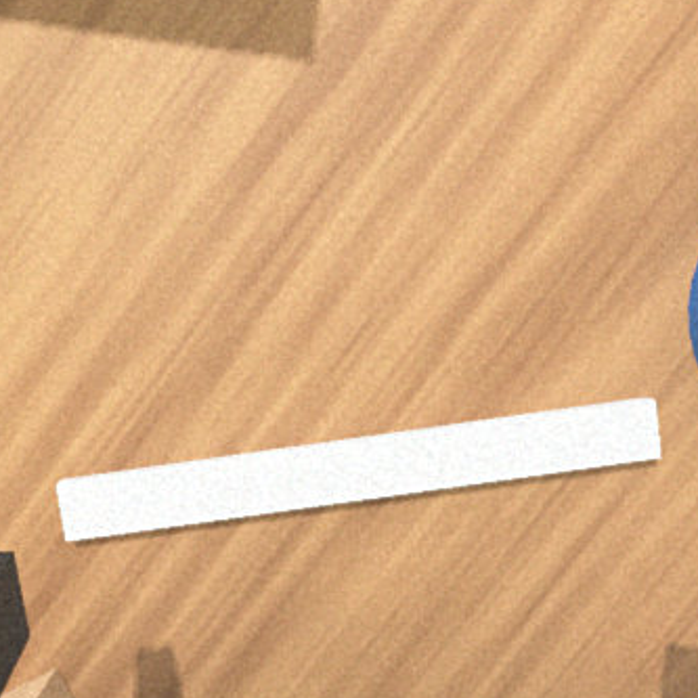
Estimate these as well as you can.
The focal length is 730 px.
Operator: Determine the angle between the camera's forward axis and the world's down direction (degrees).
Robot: 5°
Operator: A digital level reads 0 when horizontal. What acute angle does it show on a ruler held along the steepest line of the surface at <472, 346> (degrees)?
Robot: 0°
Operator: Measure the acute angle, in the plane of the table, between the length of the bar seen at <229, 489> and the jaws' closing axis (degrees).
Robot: 7°
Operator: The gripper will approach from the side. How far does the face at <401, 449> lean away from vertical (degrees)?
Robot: 90°
